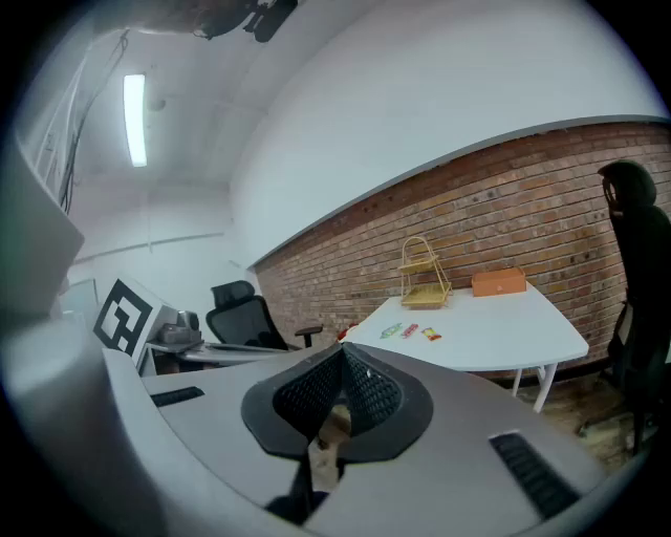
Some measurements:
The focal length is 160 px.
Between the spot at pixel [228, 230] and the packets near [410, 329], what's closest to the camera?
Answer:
the packets near [410, 329]
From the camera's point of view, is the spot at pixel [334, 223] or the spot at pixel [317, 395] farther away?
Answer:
the spot at pixel [334, 223]
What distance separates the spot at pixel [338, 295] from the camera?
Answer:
54.3 in
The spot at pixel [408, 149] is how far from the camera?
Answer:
26.2 in
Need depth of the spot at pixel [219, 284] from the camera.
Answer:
86.2 in
